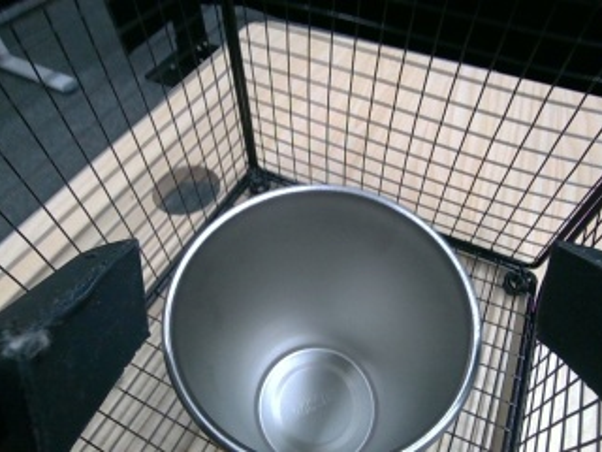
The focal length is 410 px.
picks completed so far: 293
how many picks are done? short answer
293 picks
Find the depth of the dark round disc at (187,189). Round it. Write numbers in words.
Twelve inches
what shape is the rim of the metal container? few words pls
round
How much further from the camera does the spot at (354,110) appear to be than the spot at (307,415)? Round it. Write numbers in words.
Six inches
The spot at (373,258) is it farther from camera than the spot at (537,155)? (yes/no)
No
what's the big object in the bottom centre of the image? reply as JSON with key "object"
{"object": "metal cup"}
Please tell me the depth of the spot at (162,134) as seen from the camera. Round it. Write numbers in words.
Fourteen inches
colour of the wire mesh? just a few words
black
